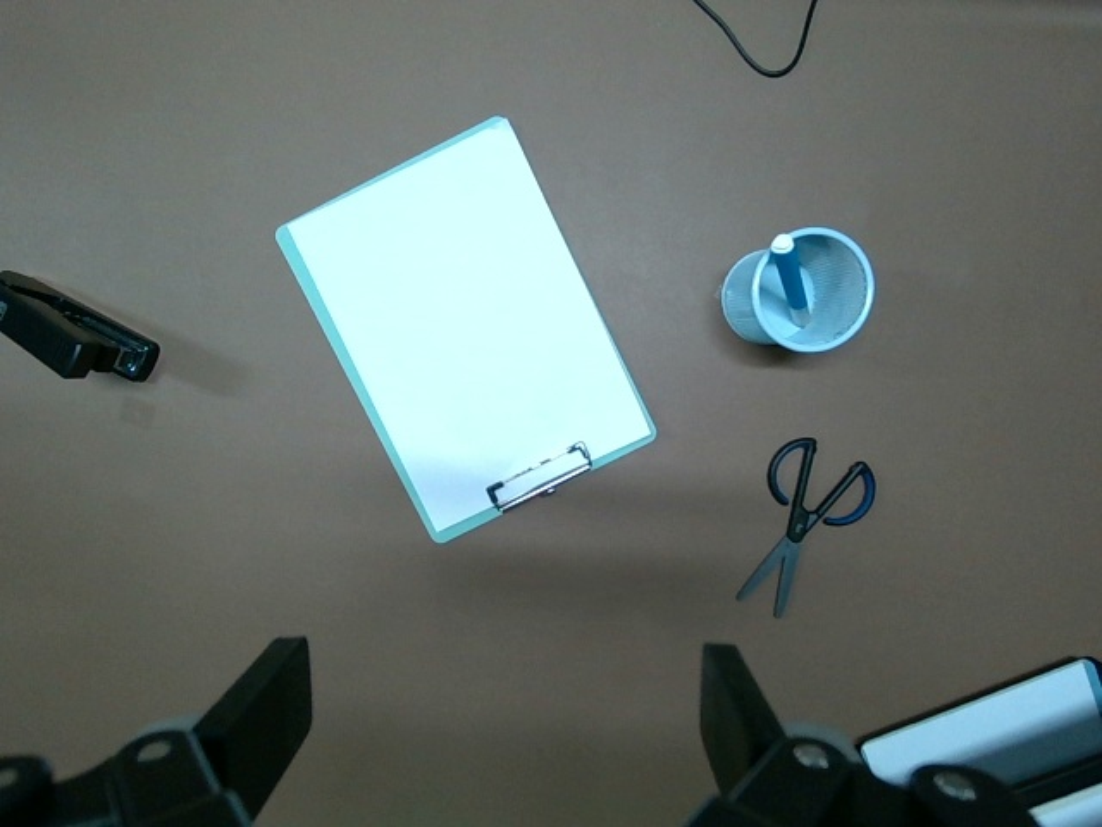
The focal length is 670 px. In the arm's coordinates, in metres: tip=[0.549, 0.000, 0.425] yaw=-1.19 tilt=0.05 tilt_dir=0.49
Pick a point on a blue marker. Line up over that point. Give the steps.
Blue marker: pixel (787, 281)
Where the gripper would land: (541, 454)
Gap right in the picture ≈ 0.188 m
Gap up in the picture ≈ 0.138 m
Picture right, in the arm's axes = (cos(yaw), sin(yaw)) = (cos(-1.19), sin(-1.19)) = (0.372, -0.928)
Picture up, in the arm's axes = (-sin(yaw), cos(yaw)) = (0.928, 0.372)
Move = gap right × picture right + gap up × picture up = 0.188 × (0.372, -0.928) + 0.138 × (0.928, 0.372) = (0.198, -0.123) m
New position = tip + move = (0.549, 0.000) + (0.198, -0.123) = (0.747, -0.123) m
Distance to move = √(0.198² + (-0.123)²) = 0.233 m
Already lined up (within 0.02 m)? 0.233 ≥ 0.02, so no
